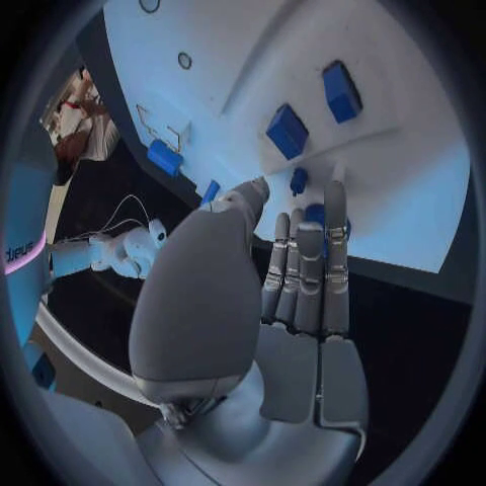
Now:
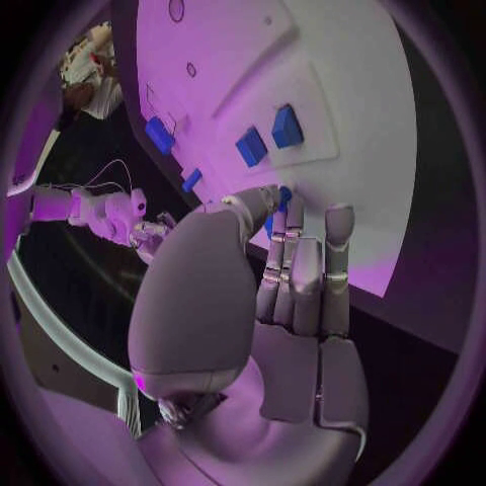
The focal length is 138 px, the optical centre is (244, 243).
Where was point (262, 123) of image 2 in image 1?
[301, 96]
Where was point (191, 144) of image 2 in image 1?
[202, 155]
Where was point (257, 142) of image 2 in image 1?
[295, 123]
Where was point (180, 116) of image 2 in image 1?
[183, 126]
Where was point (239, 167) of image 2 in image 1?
[270, 163]
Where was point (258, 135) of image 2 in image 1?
[294, 114]
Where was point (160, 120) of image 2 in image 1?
[161, 141]
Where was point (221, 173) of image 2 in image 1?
[243, 178]
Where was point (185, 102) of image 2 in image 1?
[185, 108]
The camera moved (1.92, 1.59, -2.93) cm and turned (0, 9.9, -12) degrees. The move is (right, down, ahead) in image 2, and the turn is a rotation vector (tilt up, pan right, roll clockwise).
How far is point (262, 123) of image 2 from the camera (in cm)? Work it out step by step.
Same point in image 1: (301, 96)
Lens distortion: too large to triangulate
Estimated depth ≈ 9.1 cm
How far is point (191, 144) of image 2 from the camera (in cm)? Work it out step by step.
Same point in image 1: (202, 155)
Lens distortion: too large to triangulate
Estimated depth ≈ 19.8 cm
